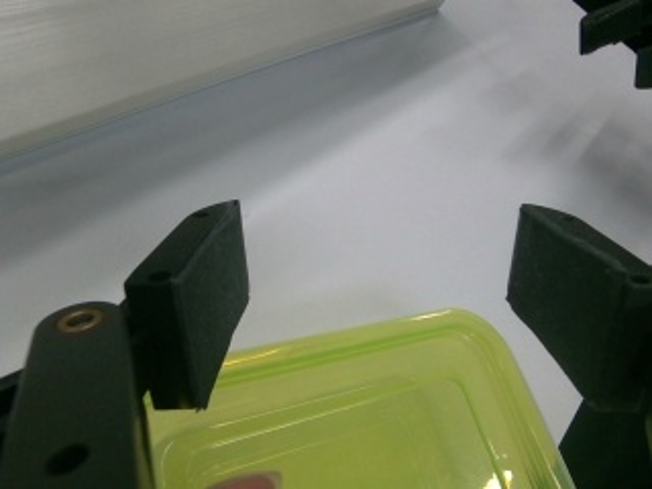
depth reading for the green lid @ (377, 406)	19.8 centimetres.
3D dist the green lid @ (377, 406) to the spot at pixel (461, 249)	11.1 centimetres.
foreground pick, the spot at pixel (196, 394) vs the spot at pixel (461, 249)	The spot at pixel (196, 394).
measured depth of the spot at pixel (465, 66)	36.5 centimetres.
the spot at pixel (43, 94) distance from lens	21.0 centimetres.
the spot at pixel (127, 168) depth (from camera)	22.0 centimetres.
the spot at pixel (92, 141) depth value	22.1 centimetres.
